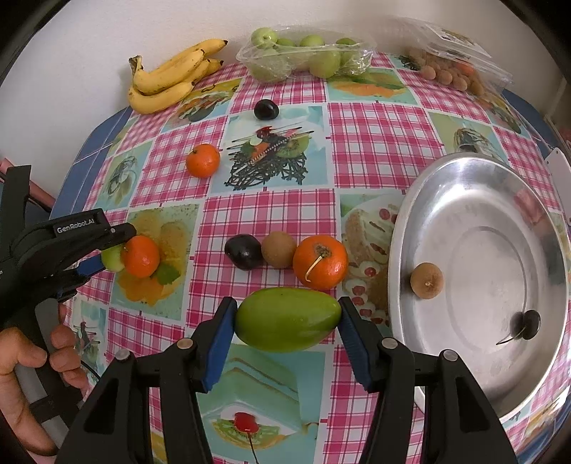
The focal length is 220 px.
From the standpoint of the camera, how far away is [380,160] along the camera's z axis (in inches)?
7.15

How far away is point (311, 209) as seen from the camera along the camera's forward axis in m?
0.178

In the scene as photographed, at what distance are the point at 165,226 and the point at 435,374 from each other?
0.246 meters

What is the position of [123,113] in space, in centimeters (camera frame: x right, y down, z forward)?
(-41.6, -34.0, 37.2)

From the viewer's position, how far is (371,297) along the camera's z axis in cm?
14.8

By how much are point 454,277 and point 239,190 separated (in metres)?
0.204

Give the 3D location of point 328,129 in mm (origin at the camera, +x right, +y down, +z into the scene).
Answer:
(47, -121, 203)

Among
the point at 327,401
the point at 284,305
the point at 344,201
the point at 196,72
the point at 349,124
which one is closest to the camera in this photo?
the point at 284,305

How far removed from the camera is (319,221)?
0.174m

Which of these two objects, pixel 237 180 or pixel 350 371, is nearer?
pixel 350 371

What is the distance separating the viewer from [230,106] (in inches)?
9.78

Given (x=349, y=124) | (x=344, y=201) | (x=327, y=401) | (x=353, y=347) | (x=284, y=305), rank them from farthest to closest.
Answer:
(x=349, y=124), (x=344, y=201), (x=327, y=401), (x=284, y=305), (x=353, y=347)

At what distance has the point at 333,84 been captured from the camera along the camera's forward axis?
0.227m

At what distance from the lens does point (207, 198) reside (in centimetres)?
20.5

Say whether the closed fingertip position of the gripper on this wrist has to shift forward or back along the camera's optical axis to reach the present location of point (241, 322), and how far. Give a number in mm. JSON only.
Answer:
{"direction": "back", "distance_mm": 23}

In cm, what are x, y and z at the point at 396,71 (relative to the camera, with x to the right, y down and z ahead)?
(17.7, -27.2, 22.9)

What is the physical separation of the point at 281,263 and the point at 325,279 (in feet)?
0.114

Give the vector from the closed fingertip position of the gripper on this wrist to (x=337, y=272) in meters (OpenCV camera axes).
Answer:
(0.032, -0.019, 0.004)

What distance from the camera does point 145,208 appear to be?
8.72 inches

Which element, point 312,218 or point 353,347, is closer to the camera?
point 353,347

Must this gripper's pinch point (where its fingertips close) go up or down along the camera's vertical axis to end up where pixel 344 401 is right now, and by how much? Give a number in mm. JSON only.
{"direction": "down", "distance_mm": 77}

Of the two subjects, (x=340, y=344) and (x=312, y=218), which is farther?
(x=312, y=218)

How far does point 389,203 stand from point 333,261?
8.1 cm

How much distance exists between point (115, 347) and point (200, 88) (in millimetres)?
424

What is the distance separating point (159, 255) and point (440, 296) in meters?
0.256

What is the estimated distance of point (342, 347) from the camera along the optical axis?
0.461ft

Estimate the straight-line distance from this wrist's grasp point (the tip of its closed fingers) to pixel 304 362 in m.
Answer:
0.052
